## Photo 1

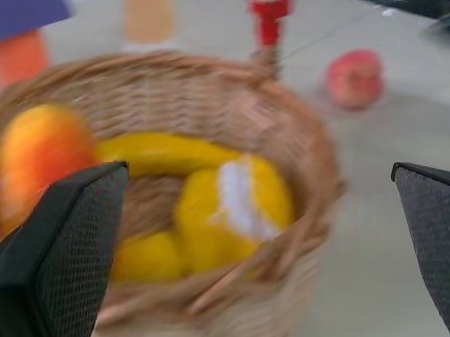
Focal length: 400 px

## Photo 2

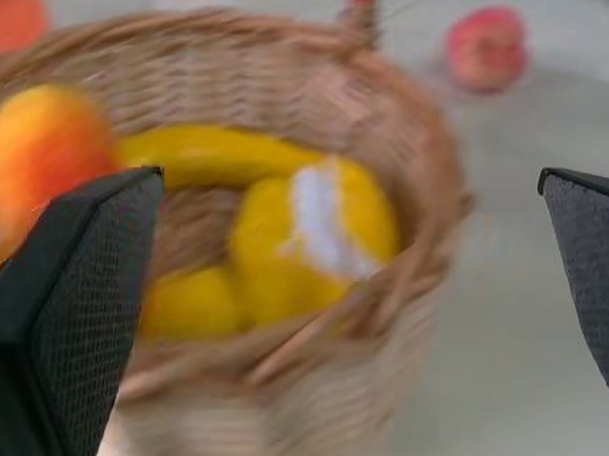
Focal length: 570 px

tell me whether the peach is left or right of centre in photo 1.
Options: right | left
right
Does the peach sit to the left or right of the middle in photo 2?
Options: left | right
right
